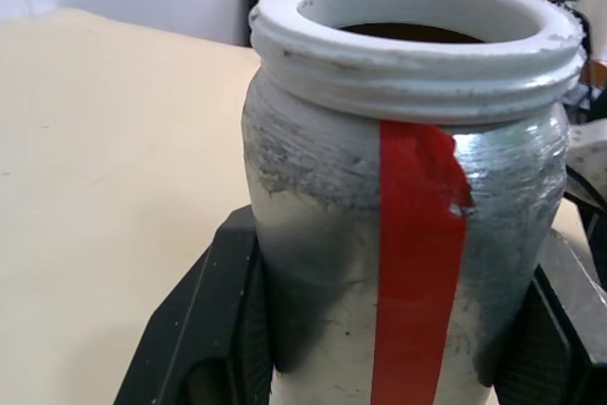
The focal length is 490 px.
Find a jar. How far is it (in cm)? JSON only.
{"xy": [406, 139], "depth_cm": 5.4}
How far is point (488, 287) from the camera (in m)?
0.062
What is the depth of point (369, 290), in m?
0.060
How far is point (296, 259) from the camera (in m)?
0.063
